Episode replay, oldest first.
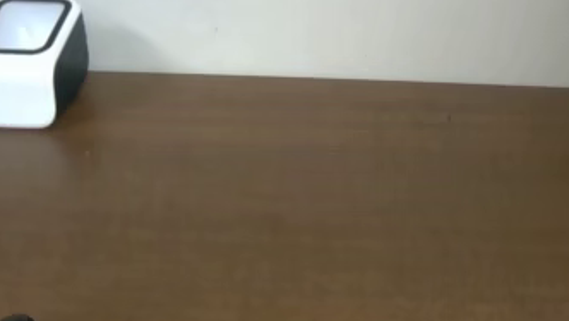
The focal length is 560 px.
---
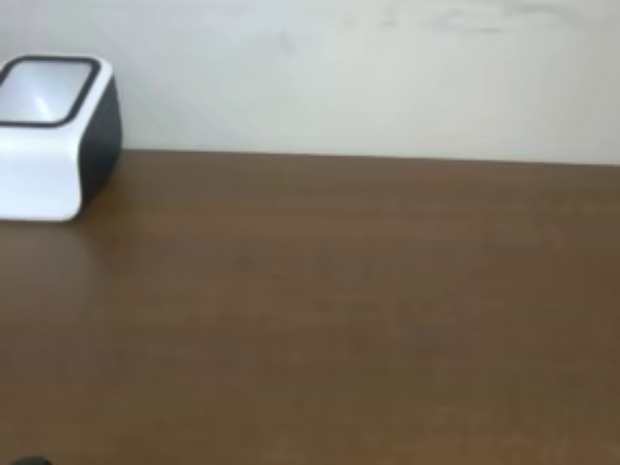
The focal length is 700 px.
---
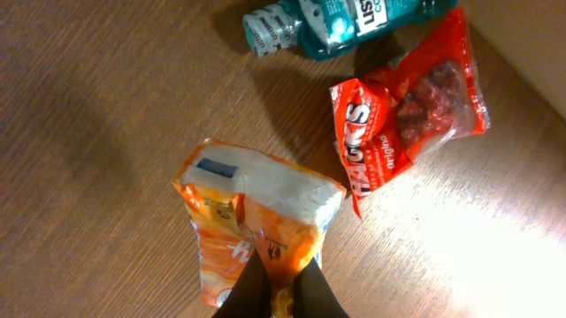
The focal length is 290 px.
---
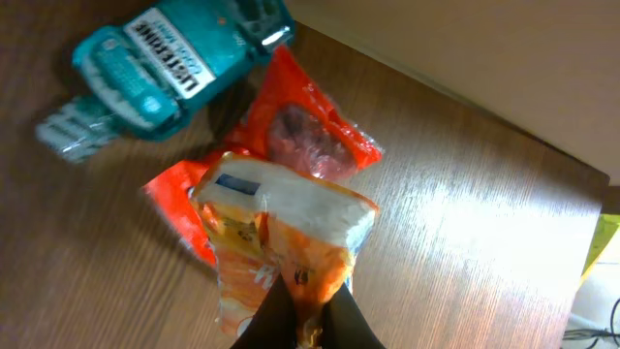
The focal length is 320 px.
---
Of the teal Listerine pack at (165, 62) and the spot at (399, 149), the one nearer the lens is the teal Listerine pack at (165, 62).
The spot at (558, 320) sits 32.0 centimeters from the camera.
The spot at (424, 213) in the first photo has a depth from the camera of 41.5 centimeters.
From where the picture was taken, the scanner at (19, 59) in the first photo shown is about 49.2 centimeters away.
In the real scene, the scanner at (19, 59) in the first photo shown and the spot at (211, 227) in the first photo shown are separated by 24.4 centimeters, point to point.
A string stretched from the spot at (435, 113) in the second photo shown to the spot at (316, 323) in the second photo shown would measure 27.1 centimeters.
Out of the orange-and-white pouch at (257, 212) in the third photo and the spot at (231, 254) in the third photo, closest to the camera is the orange-and-white pouch at (257, 212) in the third photo.
